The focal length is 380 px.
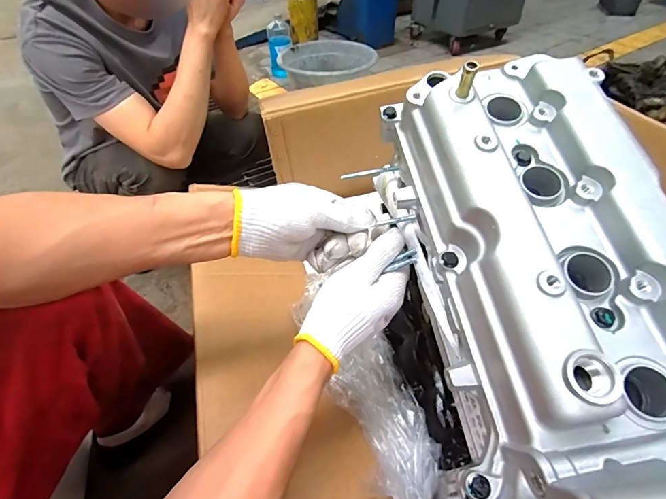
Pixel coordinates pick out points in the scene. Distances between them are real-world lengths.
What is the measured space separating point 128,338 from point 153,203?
244 mm

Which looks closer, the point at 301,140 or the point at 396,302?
the point at 396,302

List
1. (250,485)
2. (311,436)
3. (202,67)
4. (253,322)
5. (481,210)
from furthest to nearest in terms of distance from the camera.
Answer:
(202,67) > (253,322) > (311,436) > (250,485) > (481,210)

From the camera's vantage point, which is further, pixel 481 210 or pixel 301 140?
pixel 301 140

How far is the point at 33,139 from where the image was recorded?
1.667m

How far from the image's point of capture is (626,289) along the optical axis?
25.4 centimetres

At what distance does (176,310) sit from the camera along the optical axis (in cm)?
96.1

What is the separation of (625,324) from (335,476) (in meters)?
0.323

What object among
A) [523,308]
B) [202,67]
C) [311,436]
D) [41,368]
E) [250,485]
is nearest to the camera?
[523,308]

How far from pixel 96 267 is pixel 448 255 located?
303mm

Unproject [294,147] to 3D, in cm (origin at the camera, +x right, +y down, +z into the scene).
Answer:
(-8.2, -21.3, 79.3)

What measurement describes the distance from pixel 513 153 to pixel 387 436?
370mm

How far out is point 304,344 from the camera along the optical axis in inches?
14.34

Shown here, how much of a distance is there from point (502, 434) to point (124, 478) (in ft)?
2.344

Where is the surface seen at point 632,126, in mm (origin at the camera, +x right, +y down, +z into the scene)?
(467, -194, 606)

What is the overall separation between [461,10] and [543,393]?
7.750 feet

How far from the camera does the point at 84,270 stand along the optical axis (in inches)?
13.06

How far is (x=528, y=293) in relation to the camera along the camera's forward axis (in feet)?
0.775

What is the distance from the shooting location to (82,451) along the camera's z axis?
689 millimetres

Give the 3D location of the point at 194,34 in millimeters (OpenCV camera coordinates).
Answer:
(-253, -393, 680)

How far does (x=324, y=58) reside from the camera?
6.101 ft

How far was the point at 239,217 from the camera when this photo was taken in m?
0.364

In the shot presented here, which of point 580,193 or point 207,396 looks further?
point 207,396
